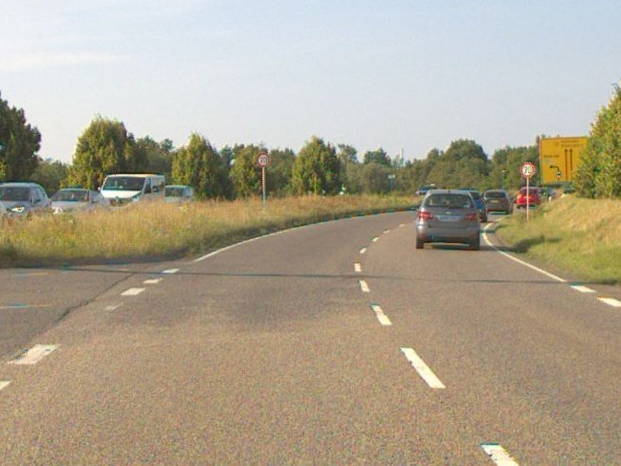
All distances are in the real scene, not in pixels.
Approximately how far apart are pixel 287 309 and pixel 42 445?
10892mm

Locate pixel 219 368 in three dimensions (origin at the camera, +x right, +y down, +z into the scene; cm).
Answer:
(-78, 111, 1330)

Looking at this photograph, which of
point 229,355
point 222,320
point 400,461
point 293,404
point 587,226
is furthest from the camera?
point 587,226

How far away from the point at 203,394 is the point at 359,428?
5.81 ft

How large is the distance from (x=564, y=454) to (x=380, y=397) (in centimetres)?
244

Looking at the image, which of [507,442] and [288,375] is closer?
[507,442]

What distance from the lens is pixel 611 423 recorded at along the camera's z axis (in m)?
10.7

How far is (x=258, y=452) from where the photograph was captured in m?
9.22

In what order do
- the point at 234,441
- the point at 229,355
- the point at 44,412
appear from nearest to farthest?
the point at 234,441 → the point at 44,412 → the point at 229,355

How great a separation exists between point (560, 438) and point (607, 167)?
175ft

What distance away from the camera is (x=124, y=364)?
1354cm

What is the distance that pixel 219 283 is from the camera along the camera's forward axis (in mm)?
25486

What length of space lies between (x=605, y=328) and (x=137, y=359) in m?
6.75

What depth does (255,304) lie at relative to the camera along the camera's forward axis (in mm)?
20841

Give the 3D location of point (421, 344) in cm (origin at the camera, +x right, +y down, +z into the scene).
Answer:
(113, 109, 1580)

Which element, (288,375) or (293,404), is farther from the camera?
(288,375)

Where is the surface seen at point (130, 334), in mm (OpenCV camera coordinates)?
(-1896, 1021, 16255)

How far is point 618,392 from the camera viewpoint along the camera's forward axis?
12.3m

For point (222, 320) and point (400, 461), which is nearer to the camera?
point (400, 461)

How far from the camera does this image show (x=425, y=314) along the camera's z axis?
19876mm

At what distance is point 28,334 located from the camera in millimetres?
16202

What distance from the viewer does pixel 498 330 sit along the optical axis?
692 inches

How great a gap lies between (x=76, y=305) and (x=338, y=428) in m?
10.7
